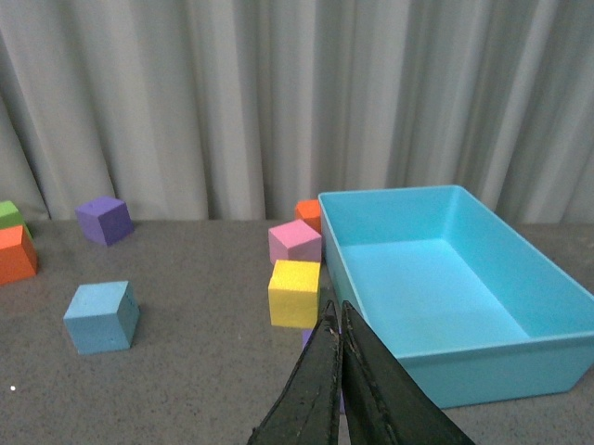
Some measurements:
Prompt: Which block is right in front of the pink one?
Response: the yellow block

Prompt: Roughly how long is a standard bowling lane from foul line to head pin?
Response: It's 60 feet, or about 18.3 m.

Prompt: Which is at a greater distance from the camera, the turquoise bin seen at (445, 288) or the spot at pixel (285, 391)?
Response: turquoise bin seen at (445, 288)

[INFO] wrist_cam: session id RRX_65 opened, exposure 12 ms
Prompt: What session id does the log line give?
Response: The session id is RRX_65.

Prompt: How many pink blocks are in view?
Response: There is one pink block.

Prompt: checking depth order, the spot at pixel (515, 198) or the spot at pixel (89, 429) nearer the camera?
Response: spot at pixel (89, 429)

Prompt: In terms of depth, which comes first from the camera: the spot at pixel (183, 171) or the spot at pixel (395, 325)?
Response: spot at pixel (395, 325)

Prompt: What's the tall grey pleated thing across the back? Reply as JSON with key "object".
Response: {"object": "curtain"}

